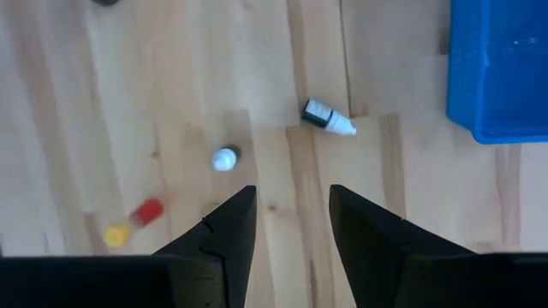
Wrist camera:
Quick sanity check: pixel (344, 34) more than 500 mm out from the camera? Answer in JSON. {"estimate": false}
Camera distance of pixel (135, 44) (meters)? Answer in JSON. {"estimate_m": 0.243}
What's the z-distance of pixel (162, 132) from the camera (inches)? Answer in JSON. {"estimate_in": 10.0}
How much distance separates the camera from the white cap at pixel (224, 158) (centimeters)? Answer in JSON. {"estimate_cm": 21.6}
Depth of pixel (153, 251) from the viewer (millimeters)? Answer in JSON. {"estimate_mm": 273}
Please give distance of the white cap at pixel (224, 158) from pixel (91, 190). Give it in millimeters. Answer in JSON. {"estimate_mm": 150}
